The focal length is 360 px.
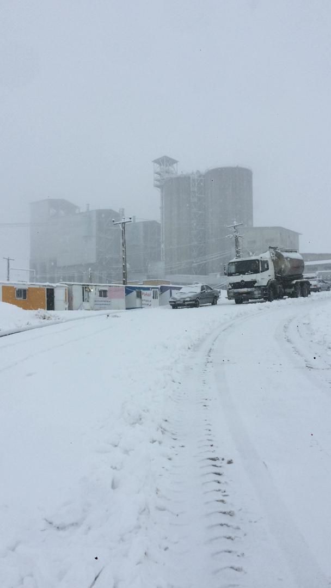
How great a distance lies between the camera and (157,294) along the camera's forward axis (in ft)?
110

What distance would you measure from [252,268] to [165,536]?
20848 millimetres

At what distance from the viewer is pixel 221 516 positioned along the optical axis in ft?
8.03

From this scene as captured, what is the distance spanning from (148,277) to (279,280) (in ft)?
173

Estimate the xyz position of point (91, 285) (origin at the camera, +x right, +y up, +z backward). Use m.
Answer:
(-6.01, 0.69, -29.70)

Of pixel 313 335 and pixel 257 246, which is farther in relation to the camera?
pixel 257 246

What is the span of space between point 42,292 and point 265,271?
15.5 m

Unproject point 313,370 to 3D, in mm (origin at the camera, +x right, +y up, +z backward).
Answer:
(2426, -1251, -5961)

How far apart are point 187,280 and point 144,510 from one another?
6320cm

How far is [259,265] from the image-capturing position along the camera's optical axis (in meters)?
22.0

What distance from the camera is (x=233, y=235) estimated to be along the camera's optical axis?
50.8 metres

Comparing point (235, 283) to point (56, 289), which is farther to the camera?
point (56, 289)

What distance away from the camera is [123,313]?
20.2 m

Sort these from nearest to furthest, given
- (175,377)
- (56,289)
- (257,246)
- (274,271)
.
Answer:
(175,377) → (274,271) → (56,289) → (257,246)

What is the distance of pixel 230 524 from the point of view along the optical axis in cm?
236

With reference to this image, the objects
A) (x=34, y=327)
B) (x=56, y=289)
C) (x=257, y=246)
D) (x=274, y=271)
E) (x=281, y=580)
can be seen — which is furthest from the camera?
(x=257, y=246)

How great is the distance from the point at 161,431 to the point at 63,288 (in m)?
24.8

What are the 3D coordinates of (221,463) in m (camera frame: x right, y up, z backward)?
(0.48, -1.46, -3.13)

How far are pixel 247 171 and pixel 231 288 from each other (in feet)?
182

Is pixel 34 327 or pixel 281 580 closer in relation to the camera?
pixel 281 580

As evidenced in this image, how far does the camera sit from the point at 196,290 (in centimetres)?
2439

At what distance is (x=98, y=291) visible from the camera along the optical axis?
3009 cm

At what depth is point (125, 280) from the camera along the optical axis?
3709 cm
